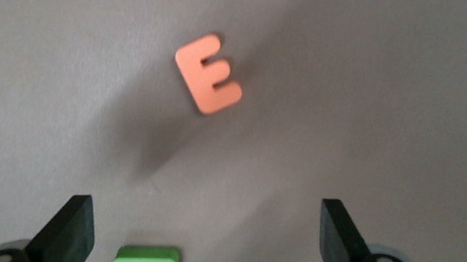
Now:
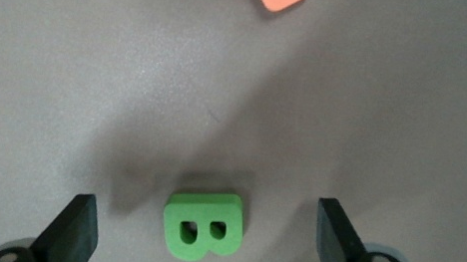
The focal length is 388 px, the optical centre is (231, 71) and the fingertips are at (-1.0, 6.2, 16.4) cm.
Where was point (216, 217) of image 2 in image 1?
out of view
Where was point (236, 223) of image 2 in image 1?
out of view
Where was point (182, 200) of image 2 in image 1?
[128, 255]
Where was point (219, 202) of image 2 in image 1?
[159, 257]
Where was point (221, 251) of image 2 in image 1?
out of view
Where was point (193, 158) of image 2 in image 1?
[138, 221]
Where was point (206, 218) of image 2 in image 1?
out of view
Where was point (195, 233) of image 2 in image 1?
out of view
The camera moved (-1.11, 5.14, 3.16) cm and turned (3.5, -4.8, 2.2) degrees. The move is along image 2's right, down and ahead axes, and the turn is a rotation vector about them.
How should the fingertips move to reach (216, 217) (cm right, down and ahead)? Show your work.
Same point in image 1: out of view, so can't triangulate
Depth ≈ 15.1 cm
Right of the camera = (x − centre x) × depth / focal length = (216 − 231) × 15.1 / 388 = -0.6 cm
Down from the camera = (y − centre y) × depth / focal length = (217 − 71) × 15.1 / 388 = 5.7 cm
Offset = (right, down, depth) − fingertips = (-0.6, 5.7, 15.1) − (-1.0, 6.2, 16.4) = (0.4, -0.5, -1.3) cm
Would closing now pinch that exact spot? yes
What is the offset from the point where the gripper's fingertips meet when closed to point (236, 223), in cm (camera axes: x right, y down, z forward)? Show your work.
Same point in image 1: out of view, so can't triangulate
Depth ≈ 15.1 cm
Right of the camera = (x − centre x) × depth / focal length = (236 − 231) × 15.1 / 388 = 0.2 cm
Down from the camera = (y − centre y) × depth / focal length = (223 − 71) × 15.1 / 388 = 5.9 cm
Offset = (right, down, depth) − fingertips = (0.2, 5.9, 15.1) − (-1.0, 6.2, 16.4) = (1.2, -0.3, -1.3) cm
Would closing now pinch that exact spot? yes
